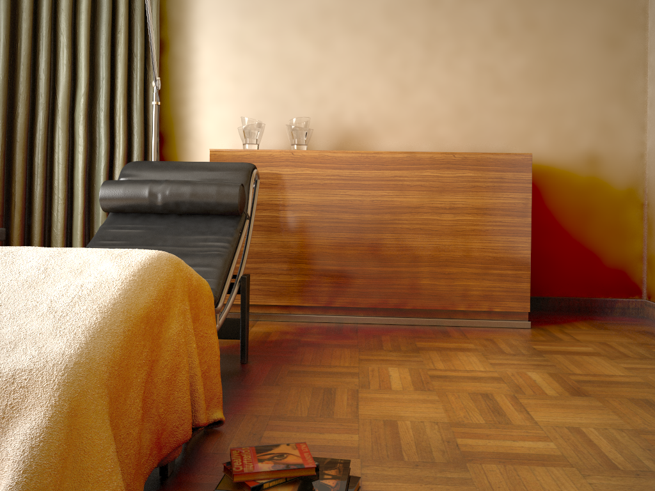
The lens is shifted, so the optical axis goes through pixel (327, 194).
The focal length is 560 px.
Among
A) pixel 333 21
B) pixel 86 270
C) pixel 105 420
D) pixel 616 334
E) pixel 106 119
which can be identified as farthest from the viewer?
pixel 333 21

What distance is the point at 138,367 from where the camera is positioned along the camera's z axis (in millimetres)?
1094

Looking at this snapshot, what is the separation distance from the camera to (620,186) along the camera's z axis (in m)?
3.30

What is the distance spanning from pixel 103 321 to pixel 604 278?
120 inches

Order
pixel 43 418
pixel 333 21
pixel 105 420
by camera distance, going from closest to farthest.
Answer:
pixel 43 418 < pixel 105 420 < pixel 333 21

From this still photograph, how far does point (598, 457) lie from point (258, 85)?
263 centimetres

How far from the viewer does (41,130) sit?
9.37ft

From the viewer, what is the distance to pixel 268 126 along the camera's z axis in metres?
3.40

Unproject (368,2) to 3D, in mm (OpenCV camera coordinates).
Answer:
(243, -1149, 3382)

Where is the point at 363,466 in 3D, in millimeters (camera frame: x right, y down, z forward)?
(85, 653, 1357)

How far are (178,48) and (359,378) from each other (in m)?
2.33

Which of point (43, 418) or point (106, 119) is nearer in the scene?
point (43, 418)

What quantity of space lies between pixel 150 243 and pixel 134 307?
42.0 inches

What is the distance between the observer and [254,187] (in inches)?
102

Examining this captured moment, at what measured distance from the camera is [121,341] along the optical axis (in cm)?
102

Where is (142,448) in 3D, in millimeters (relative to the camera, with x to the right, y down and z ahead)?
(-375, 516, 1149)

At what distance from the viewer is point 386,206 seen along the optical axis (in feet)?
9.59

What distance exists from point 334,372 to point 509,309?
1204mm

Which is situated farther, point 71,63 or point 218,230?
point 71,63

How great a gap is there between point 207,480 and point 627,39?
3256 millimetres

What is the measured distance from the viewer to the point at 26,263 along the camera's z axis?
121 cm

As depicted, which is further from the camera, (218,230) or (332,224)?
(332,224)

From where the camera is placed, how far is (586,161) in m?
3.31
